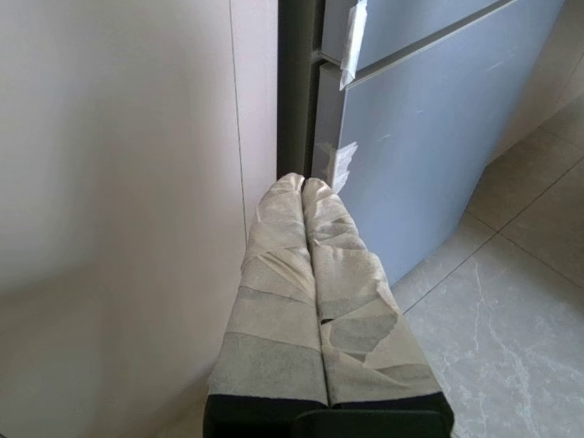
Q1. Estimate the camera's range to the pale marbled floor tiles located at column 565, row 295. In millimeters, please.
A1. 1308 millimeters.

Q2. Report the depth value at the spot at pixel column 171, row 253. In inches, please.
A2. 25.4 inches.

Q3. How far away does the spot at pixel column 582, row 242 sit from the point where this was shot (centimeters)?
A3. 143.0 centimeters.

